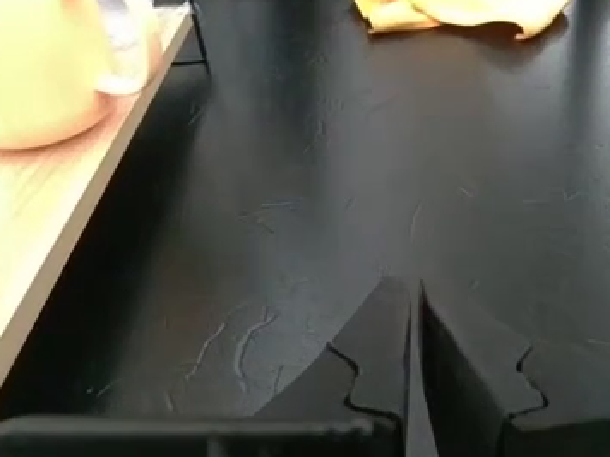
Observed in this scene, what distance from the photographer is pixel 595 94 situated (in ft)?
1.127

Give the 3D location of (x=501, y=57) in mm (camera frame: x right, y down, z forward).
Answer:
(148, -130, 402)

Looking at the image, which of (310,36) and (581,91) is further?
(310,36)

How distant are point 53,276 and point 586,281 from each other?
0.211 metres

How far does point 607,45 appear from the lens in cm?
39.8

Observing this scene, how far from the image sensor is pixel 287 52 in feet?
1.462

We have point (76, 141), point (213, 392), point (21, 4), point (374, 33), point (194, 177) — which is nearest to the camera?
point (213, 392)

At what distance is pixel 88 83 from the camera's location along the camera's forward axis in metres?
0.271

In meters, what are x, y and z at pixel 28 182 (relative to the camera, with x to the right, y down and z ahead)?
(-0.121, -0.021, 0.257)

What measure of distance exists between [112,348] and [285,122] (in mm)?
185

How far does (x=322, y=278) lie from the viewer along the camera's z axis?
24.2 cm

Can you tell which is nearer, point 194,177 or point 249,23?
point 194,177

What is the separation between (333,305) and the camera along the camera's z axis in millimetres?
228

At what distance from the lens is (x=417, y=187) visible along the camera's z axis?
0.288 meters

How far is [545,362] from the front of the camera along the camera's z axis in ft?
0.224

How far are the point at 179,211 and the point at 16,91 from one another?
0.296ft

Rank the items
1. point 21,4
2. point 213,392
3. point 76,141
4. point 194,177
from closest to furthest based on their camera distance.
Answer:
1. point 213,392
2. point 21,4
3. point 76,141
4. point 194,177

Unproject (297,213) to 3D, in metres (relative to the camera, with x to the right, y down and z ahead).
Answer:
(-0.003, -0.008, 0.283)

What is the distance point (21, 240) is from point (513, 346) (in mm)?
207

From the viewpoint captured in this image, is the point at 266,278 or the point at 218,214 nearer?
the point at 266,278

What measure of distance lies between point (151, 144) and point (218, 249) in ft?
0.389

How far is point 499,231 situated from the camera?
0.823 ft

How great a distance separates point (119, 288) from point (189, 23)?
0.244 meters
